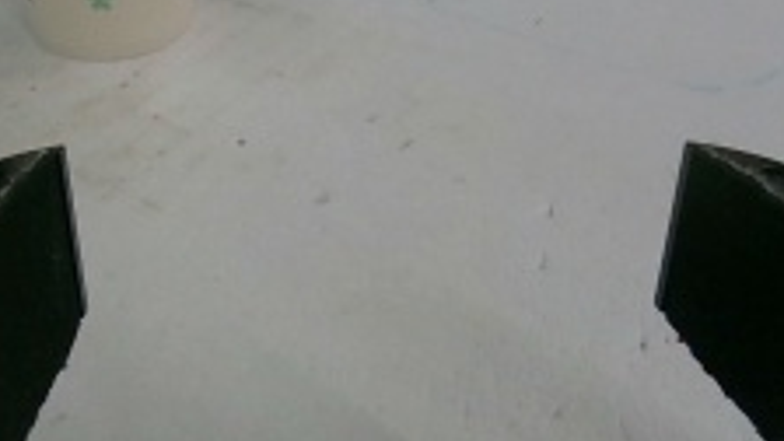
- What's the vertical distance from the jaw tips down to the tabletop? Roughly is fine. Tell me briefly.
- The drop is 4cm.
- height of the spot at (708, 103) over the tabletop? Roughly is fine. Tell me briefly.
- It's 0cm up.
